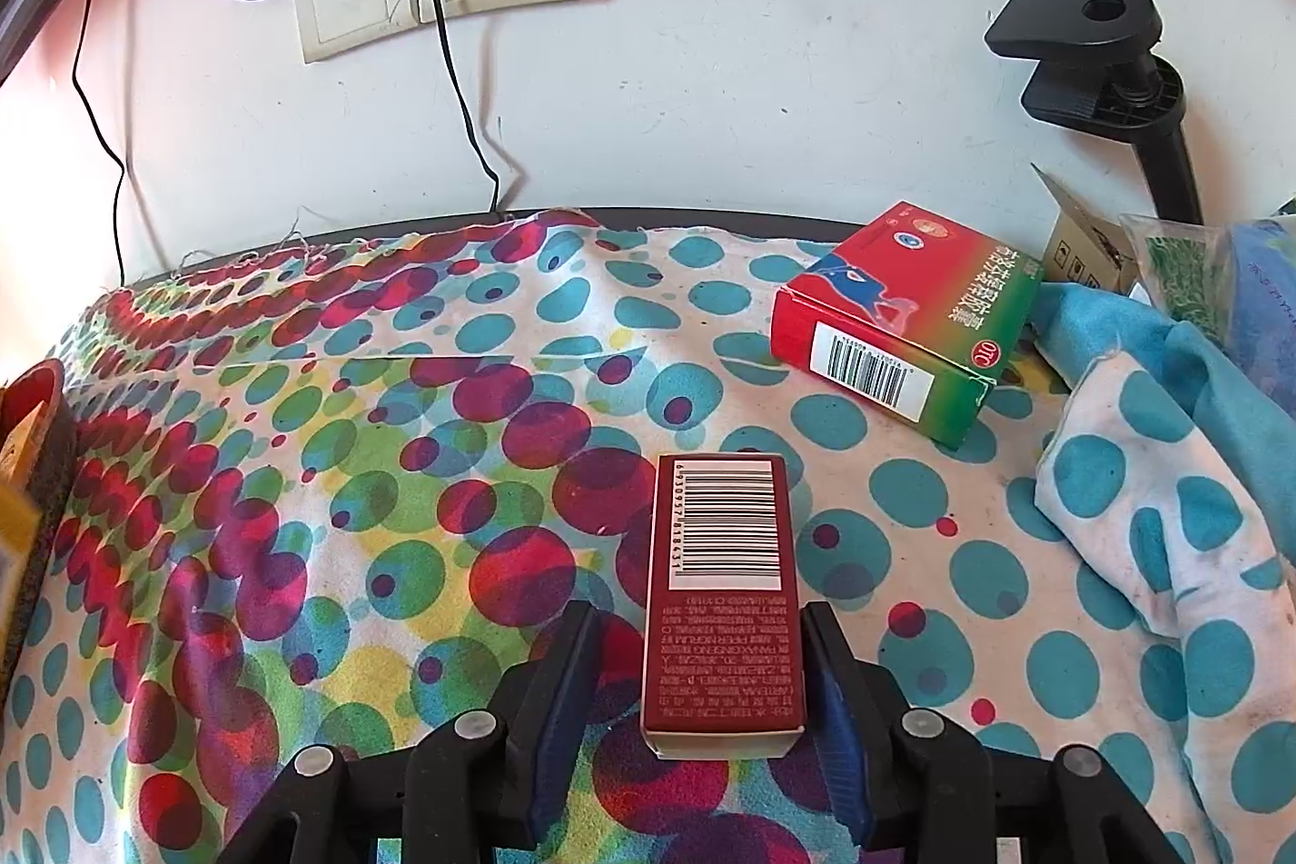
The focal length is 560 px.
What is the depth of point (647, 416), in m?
0.153
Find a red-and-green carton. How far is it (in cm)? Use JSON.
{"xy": [913, 312], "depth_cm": 14.2}
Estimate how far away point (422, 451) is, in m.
0.149
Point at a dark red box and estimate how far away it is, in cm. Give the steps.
Pixel: (721, 653)
Edge pixels: (648, 606), (797, 606)
Apparent size = 797 - 648 = 149 px
Real size ≈ 2.7 cm
Distance from the camera = focal length * real size / apparent size = 560 * 2.7 / 149 = 10.1 cm
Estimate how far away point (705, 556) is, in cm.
10.5
